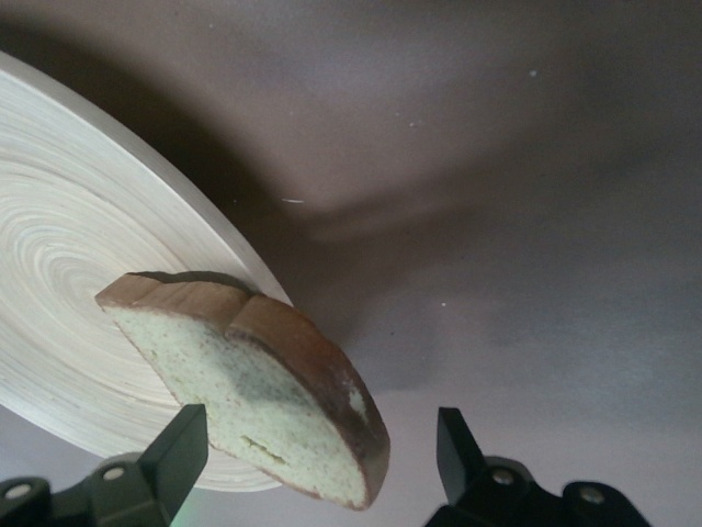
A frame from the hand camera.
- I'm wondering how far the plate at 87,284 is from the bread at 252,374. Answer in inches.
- Roughly 5.9in.
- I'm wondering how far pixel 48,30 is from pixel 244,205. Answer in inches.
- Roughly 3.8in.
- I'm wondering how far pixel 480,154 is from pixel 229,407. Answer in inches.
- Roughly 5.8in.
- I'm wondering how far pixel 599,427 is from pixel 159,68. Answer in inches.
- Roughly 9.9in.
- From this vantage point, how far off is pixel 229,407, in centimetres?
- 18.7cm.
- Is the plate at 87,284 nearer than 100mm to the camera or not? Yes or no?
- No
